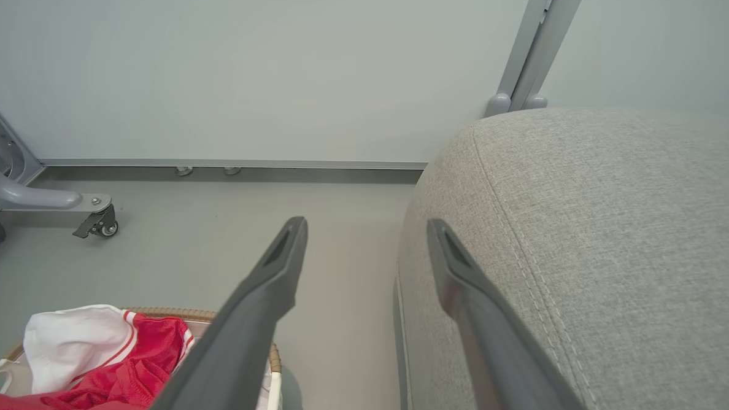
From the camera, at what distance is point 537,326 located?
16.5 centimetres

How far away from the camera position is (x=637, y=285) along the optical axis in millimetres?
156

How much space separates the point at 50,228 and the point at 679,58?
1.254 metres

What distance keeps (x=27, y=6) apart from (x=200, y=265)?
0.494 m

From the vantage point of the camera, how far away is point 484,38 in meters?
0.487

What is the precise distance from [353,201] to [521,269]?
0.506m

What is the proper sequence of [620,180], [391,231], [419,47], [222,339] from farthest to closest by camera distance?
[391,231], [419,47], [620,180], [222,339]

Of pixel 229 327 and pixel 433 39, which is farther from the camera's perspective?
pixel 433 39

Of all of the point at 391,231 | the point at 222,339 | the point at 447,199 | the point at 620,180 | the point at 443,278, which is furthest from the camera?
the point at 391,231

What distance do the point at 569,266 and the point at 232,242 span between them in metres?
0.559

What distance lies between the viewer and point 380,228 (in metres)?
0.623

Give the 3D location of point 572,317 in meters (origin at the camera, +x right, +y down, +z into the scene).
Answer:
(0.108, 0.058, 0.158)

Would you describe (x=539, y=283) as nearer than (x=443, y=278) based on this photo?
No

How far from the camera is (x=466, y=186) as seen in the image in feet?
0.845

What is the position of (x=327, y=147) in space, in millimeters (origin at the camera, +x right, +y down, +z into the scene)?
(-78, -120, 625)

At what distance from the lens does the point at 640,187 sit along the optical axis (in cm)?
19.8

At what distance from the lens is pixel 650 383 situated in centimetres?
12.9

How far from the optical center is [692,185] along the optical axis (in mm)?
195

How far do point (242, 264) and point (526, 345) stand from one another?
0.559m

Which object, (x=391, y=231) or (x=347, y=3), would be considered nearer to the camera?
(x=347, y=3)

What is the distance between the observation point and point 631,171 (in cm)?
21.0

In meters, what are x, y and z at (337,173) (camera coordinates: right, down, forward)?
(-0.066, -0.077, 0.739)

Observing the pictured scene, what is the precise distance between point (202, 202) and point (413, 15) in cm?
55.8
